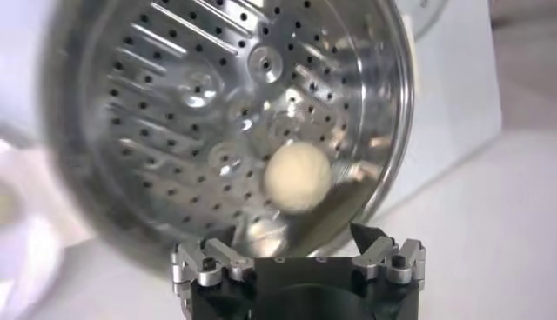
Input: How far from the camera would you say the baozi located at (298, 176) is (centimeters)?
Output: 29.8 centimeters
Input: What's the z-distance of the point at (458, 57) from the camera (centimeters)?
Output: 55.9 centimeters
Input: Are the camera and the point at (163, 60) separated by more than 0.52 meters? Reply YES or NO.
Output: NO
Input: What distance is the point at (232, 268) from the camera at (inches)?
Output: 5.9 inches
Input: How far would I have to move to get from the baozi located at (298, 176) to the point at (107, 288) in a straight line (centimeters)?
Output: 34.9 centimeters
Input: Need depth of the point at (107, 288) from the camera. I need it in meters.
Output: 0.424 meters
